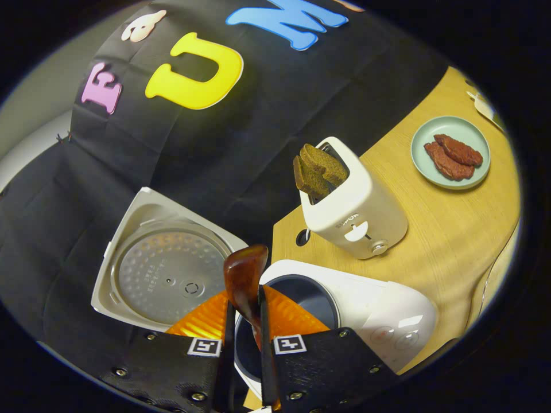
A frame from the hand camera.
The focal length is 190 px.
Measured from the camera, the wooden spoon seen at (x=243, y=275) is 10 centimetres away.
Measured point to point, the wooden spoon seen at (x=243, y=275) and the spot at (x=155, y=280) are 20 centimetres apart.
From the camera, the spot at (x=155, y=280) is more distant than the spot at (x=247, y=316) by 9 centimetres.
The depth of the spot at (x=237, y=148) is 58 centimetres.
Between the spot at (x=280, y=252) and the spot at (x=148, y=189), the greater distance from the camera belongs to the spot at (x=280, y=252).
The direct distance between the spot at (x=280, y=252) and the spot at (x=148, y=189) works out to 49 centimetres.
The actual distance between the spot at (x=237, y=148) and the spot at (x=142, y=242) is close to 47 centimetres.
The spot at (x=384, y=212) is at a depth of 24 centimetres.
